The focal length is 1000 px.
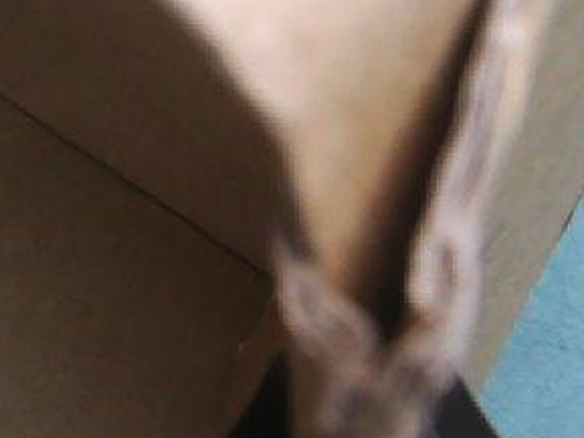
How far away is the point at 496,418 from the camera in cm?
22.5

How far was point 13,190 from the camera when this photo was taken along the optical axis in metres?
0.25

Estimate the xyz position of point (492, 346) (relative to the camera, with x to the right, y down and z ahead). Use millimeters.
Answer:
(47, 30, 232)

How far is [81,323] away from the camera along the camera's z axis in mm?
234

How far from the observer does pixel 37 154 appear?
25.2cm

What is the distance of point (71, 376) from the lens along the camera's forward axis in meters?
0.23

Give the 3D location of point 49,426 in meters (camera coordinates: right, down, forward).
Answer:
(-0.052, 0.045, 0.224)

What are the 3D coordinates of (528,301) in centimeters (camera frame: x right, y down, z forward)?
(5.8, 2.0, 24.3)

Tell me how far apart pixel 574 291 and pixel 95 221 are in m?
0.12

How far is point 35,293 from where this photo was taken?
238mm

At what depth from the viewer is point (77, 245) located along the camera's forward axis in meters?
0.24

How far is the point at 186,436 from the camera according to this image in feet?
0.73

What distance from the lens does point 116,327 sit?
233mm
